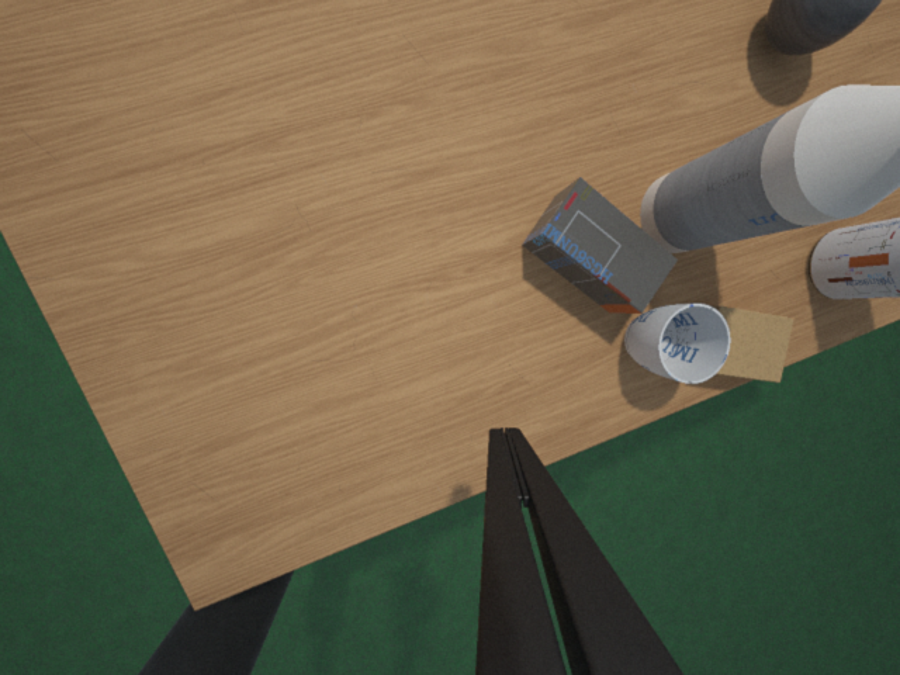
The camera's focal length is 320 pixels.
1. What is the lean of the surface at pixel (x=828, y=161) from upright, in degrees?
34°
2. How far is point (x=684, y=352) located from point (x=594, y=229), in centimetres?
14 centimeters
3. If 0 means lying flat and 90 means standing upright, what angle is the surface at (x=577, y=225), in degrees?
0°
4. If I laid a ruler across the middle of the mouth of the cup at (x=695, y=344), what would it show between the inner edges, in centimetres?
6 centimeters
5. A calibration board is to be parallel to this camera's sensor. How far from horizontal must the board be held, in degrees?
9°
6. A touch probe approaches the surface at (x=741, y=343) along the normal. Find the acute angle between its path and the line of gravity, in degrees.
0°
